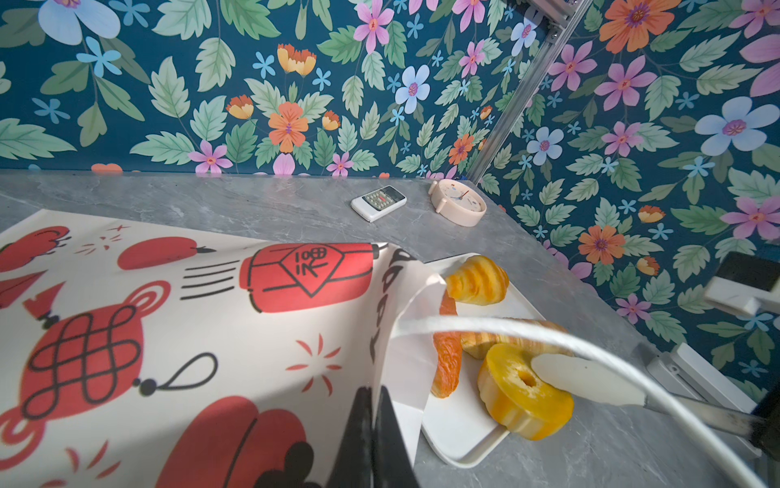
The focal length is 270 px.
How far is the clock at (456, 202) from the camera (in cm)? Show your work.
Actual size ≈ 13.2 cm
Edge pixels: (430, 187), (481, 216)
Size in pixels = √((481 − 430)² + (216 − 187)²) = 59 px
Depth = focal length × actual size ÷ size in pixels = 270 × 13.2 ÷ 59 = 60.4 cm
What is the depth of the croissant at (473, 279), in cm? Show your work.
Actual size ≈ 7.4 cm
Edge pixels: (461, 266), (495, 303)
Size in pixels = √((495 − 461)² + (303 − 266)²) = 50 px
Depth = focal length × actual size ÷ size in pixels = 270 × 7.4 ÷ 50 = 40.0 cm
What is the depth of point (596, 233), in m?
0.646
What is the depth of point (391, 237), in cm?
48.6
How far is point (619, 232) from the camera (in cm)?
61.2
